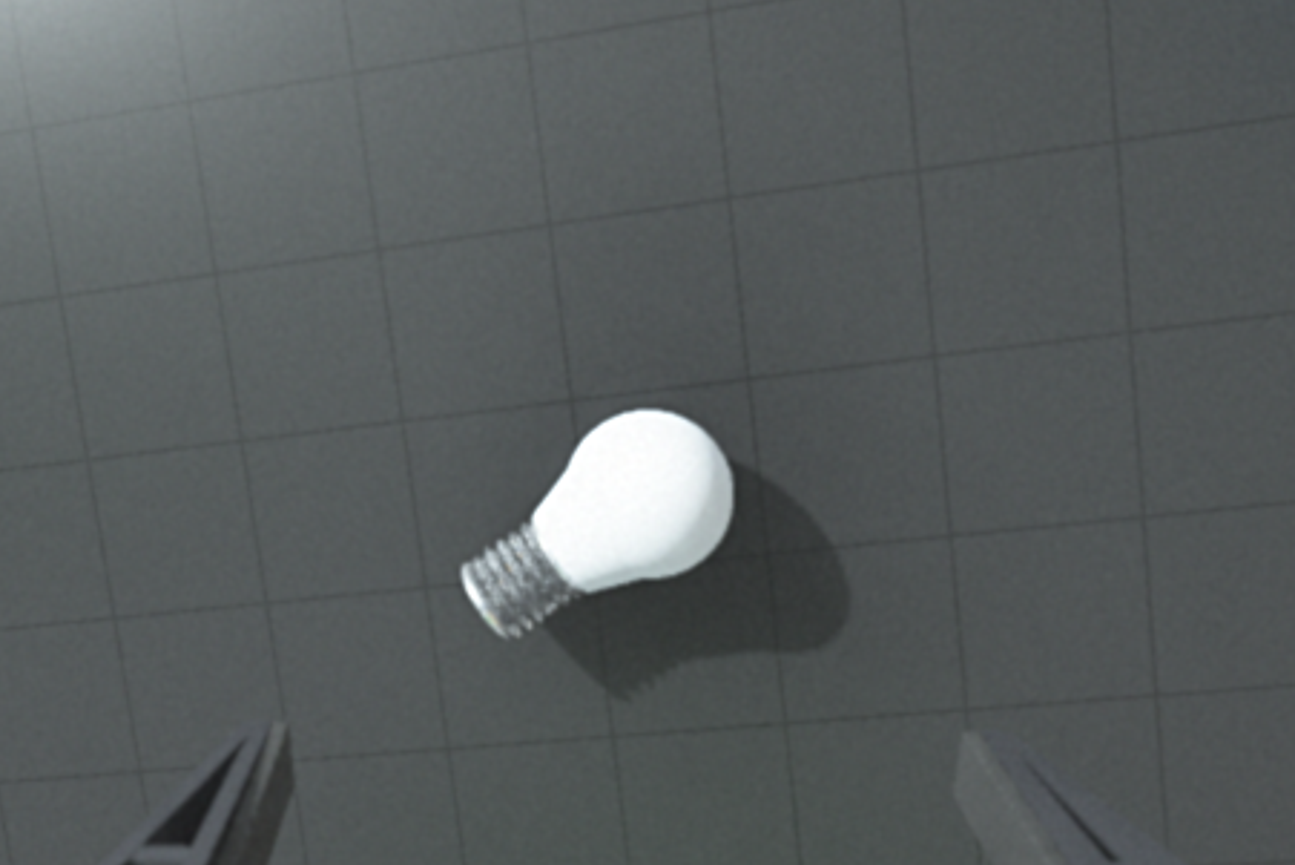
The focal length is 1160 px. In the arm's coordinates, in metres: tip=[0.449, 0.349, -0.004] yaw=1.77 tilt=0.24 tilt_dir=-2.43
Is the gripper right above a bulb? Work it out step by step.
Bulb: at (610, 521)
Spot straight below the gripper: (638, 608)
Gap right in the image ~ -0.004 m
Gap up in the image ~ 0.017 m
Image right, in the arm's axes = (cos(yaw), sin(yaw)) = (cos(1.77), sin(1.77)) = (-0.198, 0.980)
Image up, in the arm's axes = (-sin(yaw), cos(yaw)) = (-0.980, -0.198)
Move = gap right * image right + gap up * image up = -0.004 * (-0.198, 0.980) + 0.017 * (-0.980, -0.198) = (-0.016, -0.007) m
Target = tip + move = (0.449, 0.349) + (-0.016, -0.007) = (0.433, 0.342) m
Length of the move = sqrt((-0.016)**2 + (-0.007)**2) = 0.017 m
Lined up (within 0.02 m)? 0.017 < 0.02, so yes
